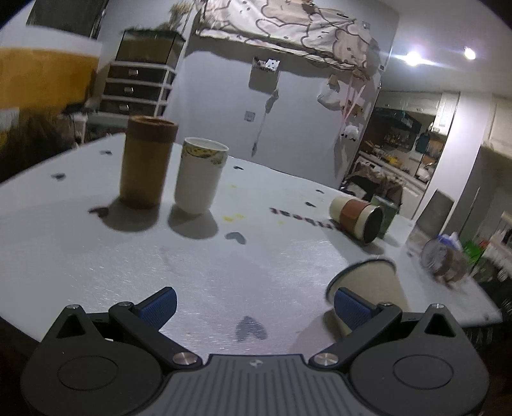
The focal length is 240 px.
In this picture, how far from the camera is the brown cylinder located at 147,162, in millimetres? 277 mm
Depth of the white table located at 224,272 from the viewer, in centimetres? 25.1 cm
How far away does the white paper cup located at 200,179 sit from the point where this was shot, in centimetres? 30.5 cm
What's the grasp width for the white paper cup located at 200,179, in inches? 2.3 in
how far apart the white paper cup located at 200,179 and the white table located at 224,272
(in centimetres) 13.1 cm
